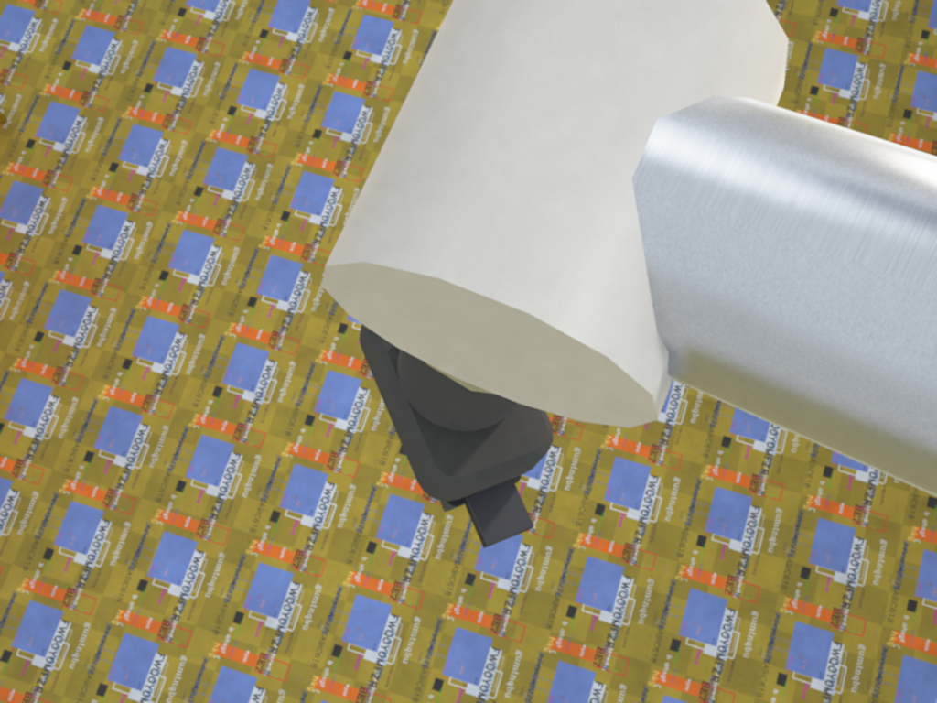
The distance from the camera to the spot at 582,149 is 23cm.
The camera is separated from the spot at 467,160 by 23cm.
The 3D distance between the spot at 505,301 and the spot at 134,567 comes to 139cm.
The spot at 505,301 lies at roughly 22cm from the camera.
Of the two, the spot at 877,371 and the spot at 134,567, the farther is the spot at 134,567.
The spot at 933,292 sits 20cm from the camera.
